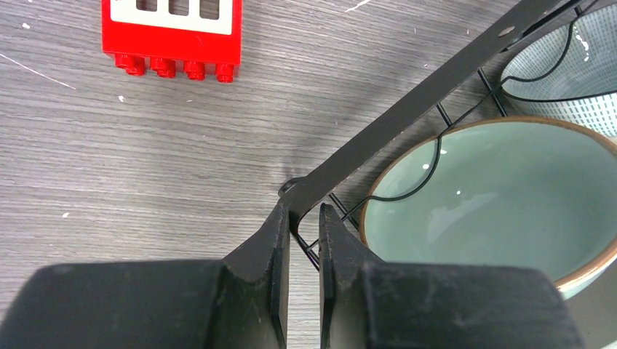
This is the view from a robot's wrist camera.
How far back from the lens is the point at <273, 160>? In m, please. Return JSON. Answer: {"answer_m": 0.200}
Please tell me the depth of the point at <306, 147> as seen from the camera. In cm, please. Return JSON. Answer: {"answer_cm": 20.4}
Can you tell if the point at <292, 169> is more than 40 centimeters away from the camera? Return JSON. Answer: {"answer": false}
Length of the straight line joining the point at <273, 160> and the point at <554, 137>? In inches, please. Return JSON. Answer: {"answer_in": 6.2}
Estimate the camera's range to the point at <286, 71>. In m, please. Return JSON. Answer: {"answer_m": 0.197}
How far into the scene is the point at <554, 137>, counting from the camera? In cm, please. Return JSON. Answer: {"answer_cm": 16.6}
